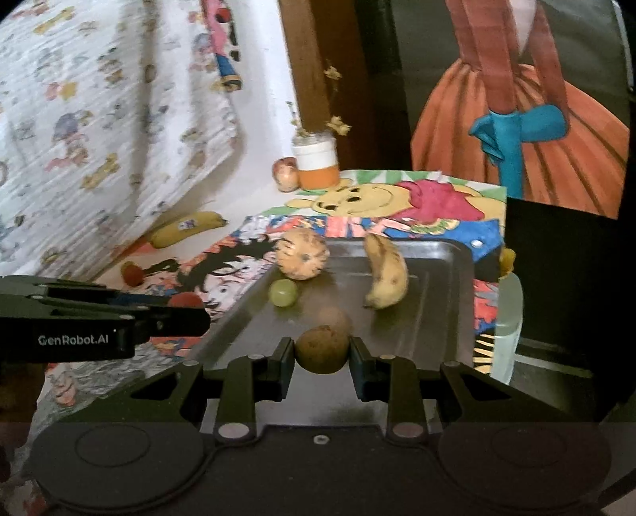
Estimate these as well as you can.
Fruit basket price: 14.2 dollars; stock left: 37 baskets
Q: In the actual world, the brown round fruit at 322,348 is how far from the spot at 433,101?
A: 0.708 metres
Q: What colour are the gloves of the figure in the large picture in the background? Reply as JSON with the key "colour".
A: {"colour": "blue"}
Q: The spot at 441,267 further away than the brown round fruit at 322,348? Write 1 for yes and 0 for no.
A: 1
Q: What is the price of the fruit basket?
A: 14.2 dollars
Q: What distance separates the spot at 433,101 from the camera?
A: 0.605 metres
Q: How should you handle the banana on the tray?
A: Grip it gently around the middle so that you don't bruise or squash it.
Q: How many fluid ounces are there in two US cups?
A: Two US cups hold 16 US fluid ounces.
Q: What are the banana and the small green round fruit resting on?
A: A grey metal tray
